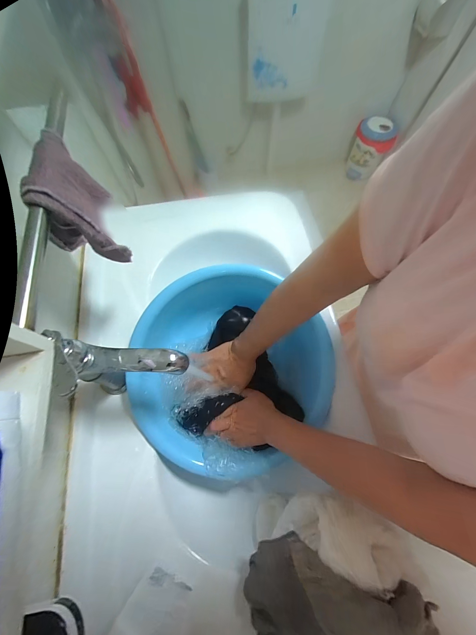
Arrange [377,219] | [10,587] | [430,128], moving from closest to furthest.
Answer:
[10,587], [430,128], [377,219]

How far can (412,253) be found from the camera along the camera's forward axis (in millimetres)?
213

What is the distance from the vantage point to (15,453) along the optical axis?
16.3cm

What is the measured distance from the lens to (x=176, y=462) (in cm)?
40.7

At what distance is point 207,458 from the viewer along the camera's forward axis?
42.5 cm

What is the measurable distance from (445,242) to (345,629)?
401mm

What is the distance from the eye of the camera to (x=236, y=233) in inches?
24.35

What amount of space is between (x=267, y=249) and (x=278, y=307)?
1.166ft

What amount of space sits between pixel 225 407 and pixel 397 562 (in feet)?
1.007

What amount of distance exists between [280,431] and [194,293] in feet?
0.899

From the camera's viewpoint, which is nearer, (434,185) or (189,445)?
(434,185)

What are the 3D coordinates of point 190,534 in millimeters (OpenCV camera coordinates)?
(-73, 333, 375)

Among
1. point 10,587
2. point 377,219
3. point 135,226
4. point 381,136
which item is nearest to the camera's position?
point 10,587

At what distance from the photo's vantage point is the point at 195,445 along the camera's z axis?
43.8 cm

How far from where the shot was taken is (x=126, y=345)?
47.9cm

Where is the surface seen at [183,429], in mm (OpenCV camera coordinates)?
(-101, 204, 447)

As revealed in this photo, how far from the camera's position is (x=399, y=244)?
8.70 inches

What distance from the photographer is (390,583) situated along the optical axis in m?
0.285

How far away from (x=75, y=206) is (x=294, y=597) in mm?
513

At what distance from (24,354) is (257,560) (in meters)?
0.364

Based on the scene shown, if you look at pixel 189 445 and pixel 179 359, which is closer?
pixel 179 359

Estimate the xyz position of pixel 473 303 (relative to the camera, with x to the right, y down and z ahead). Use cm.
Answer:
(17.2, -1.0, 17.8)

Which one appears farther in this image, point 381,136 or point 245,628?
point 381,136
